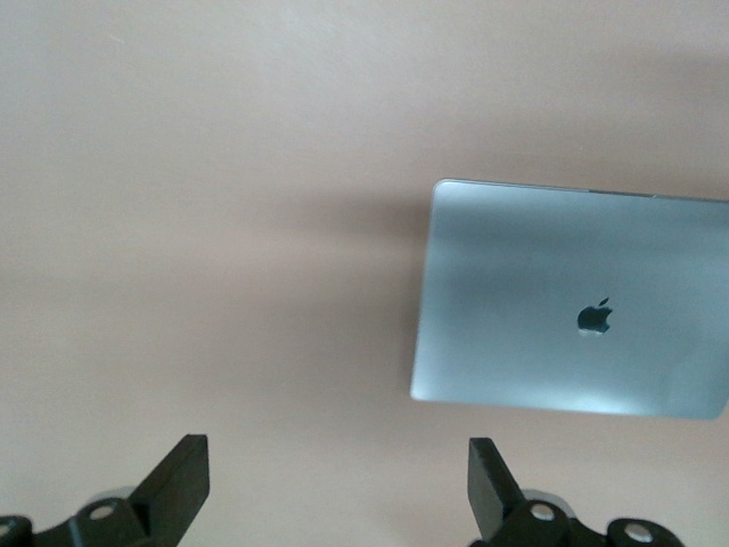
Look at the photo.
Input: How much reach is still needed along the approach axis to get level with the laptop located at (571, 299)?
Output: about 22.1 centimetres
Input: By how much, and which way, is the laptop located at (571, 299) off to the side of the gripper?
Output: right by 18.7 centimetres
